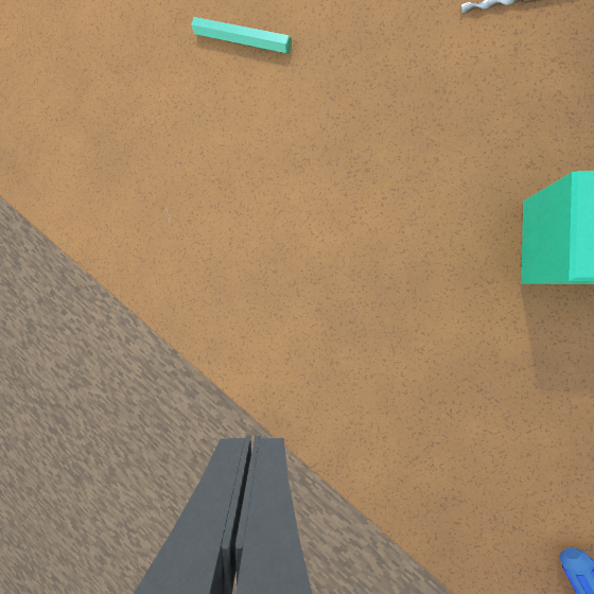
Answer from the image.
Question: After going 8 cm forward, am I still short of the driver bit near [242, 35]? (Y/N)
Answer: Y.

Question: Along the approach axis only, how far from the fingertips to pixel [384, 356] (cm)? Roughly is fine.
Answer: Roughly 10 cm ahead of the tips.

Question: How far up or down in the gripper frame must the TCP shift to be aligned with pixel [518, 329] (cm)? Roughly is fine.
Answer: Offset is 1 cm up.

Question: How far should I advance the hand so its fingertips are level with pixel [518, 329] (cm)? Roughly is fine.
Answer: About 8 cm, forward only.

